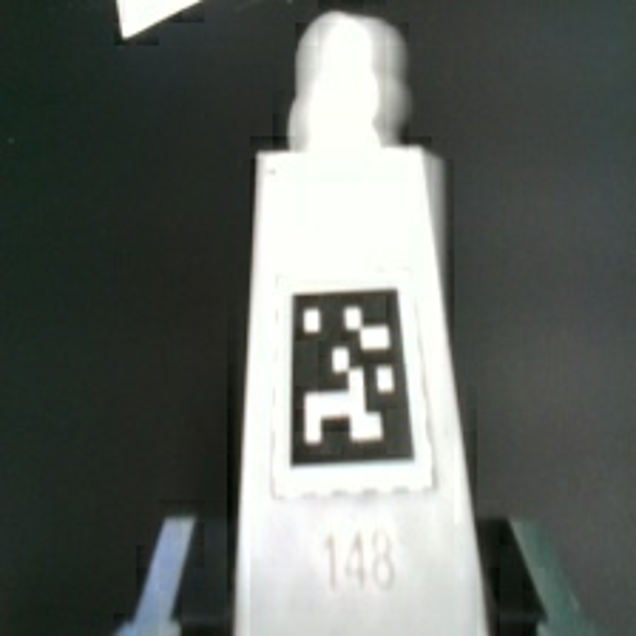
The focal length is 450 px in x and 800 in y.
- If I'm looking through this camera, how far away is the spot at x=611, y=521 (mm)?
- 104 mm
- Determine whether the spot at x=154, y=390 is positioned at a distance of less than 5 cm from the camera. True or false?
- false
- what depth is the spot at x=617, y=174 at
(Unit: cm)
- 14.0 cm
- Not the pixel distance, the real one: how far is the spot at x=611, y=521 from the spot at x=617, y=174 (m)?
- 0.068 m
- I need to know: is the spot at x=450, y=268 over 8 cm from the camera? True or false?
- true
